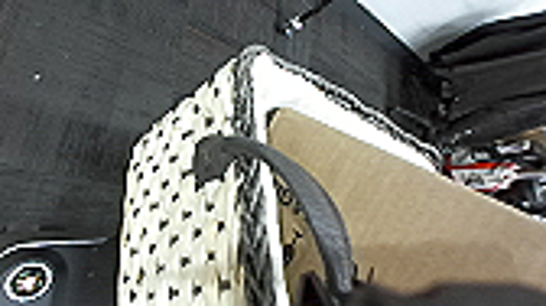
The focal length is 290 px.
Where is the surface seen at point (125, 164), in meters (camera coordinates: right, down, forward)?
(-0.399, 0.009, 0.806)

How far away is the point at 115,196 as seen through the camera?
0.774 m

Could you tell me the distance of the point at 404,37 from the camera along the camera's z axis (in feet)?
5.724

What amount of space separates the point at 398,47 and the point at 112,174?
1.796 m

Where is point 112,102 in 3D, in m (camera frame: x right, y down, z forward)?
(-0.436, -0.163, 0.807)

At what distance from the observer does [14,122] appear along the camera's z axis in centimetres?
66.4

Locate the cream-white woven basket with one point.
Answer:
(186, 213)

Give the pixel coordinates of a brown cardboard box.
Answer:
(407, 213)

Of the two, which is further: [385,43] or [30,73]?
[385,43]

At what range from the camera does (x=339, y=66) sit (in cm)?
158.3

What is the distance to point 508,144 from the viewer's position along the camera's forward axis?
1.605 metres

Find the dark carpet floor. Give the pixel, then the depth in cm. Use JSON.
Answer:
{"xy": [82, 99], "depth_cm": 76.3}

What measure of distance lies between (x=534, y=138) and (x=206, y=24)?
1.694 meters

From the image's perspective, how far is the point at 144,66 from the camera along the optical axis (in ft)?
2.899

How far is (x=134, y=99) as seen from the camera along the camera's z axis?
0.850 m

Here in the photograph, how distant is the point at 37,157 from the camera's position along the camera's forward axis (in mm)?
681

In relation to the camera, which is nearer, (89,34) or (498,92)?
(89,34)

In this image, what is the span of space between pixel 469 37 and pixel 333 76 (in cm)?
75.7

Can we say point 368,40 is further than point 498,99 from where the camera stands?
Yes

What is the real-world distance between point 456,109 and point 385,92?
51.2 centimetres
